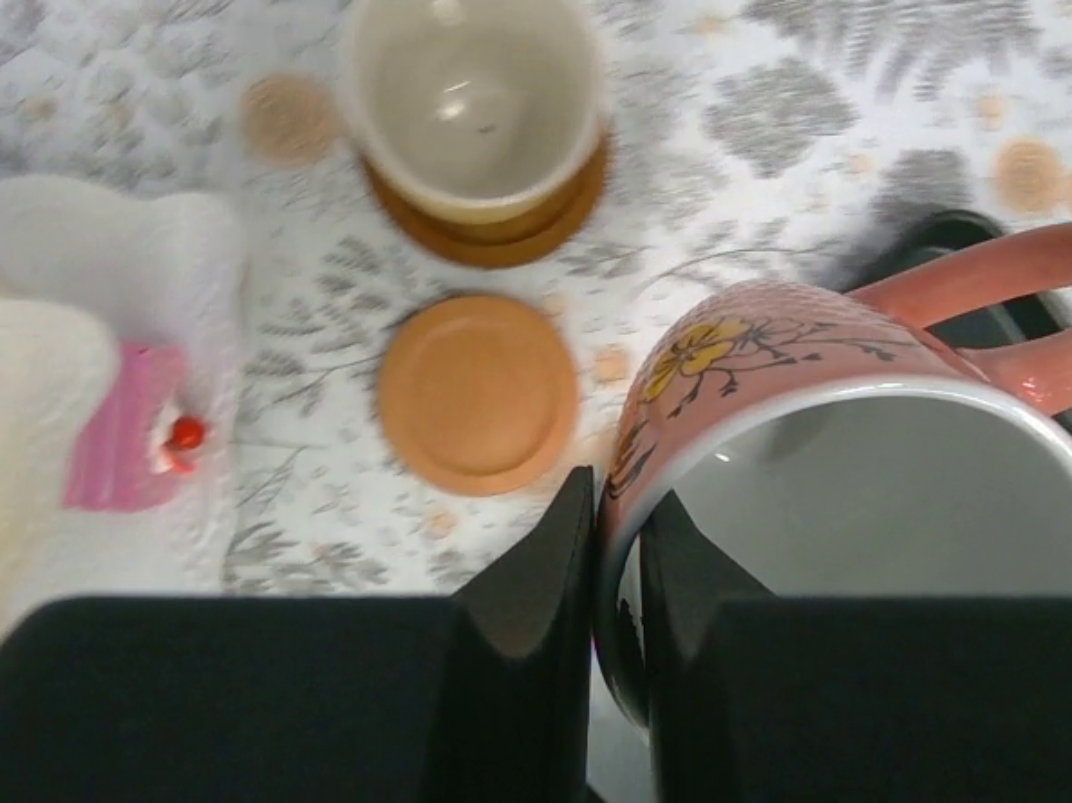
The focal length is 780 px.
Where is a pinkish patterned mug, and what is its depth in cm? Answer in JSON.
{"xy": [872, 467], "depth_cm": 16.4}
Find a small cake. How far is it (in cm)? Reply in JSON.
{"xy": [143, 440], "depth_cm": 29.6}
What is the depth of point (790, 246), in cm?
37.8
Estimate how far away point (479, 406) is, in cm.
34.9
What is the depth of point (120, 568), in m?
0.322
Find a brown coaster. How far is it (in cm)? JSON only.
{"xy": [505, 243], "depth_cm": 33.9}
